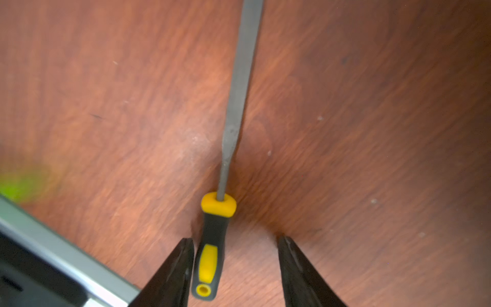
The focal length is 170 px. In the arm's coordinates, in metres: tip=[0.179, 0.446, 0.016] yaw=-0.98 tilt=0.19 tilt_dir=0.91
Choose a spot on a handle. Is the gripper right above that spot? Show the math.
Handle: at (219, 211)
Going straight down, the gripper lands at: (240, 247)
Offset right in the image: about -0.009 m
Offset up in the image: about 0.026 m
Image right, in the arm's axes = (cos(yaw), sin(yaw)) = (cos(-0.98), sin(-0.98)) = (0.557, -0.830)
Image up, in the arm's axes = (-sin(yaw), cos(yaw)) = (0.830, 0.557)
Move = offset right * image right + offset up * image up = -0.009 * (0.557, -0.830) + 0.026 * (0.830, 0.557) = (0.017, 0.022) m
Target = tip + move = (0.179, 0.446) + (0.017, 0.022) = (0.196, 0.468) m
Distance to move = sqrt(0.017^2 + 0.022^2) = 0.028 m
Lined up (within 0.02 m)? 0.028 >= 0.02, so no
